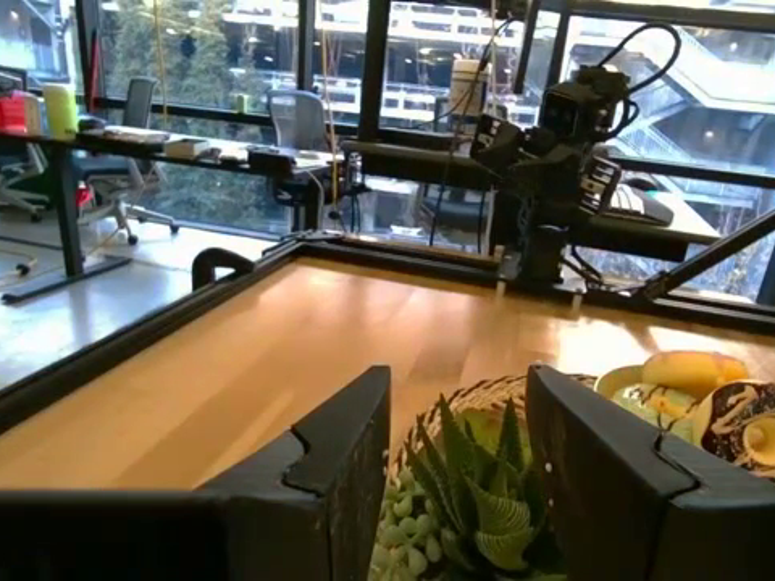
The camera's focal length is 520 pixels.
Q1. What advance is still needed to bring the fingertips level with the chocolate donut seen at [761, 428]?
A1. 212 mm

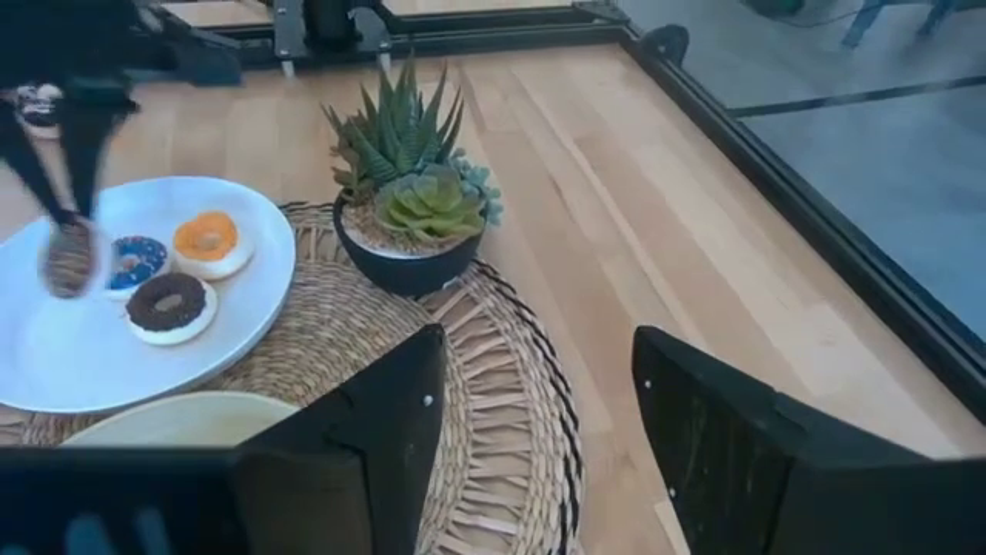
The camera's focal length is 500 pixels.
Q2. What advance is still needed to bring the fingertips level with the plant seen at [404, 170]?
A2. 232 mm

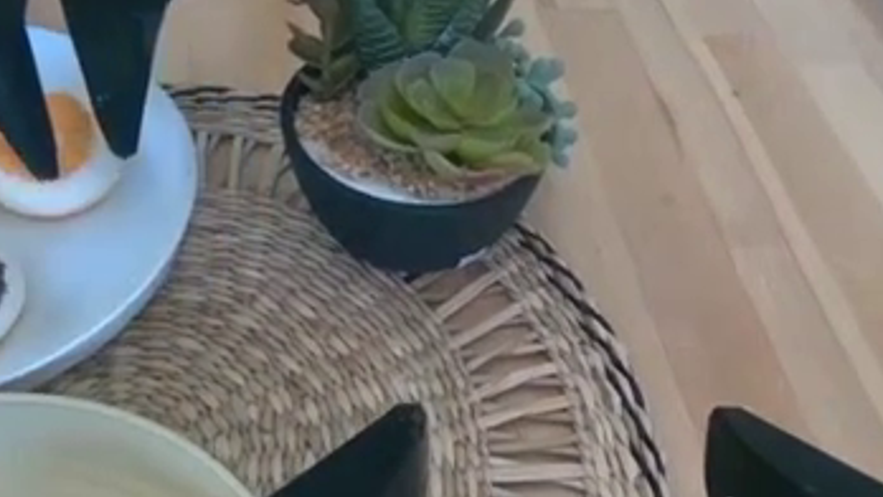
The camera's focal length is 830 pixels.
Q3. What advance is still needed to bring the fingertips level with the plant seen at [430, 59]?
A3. 214 mm

